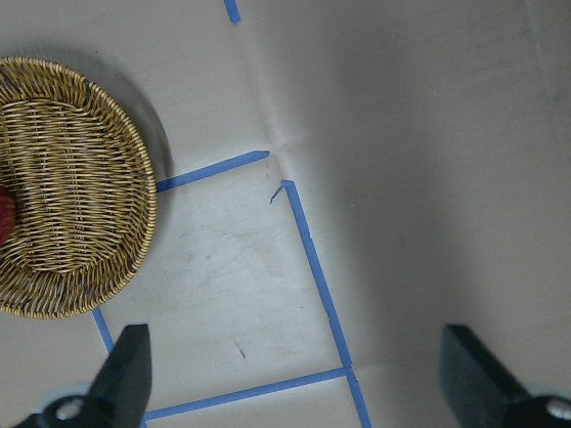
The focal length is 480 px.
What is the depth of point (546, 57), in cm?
40.8
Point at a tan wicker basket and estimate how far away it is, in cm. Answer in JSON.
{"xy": [22, 123], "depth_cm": 46.5}
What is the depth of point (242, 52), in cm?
43.6
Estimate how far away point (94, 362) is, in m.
0.521
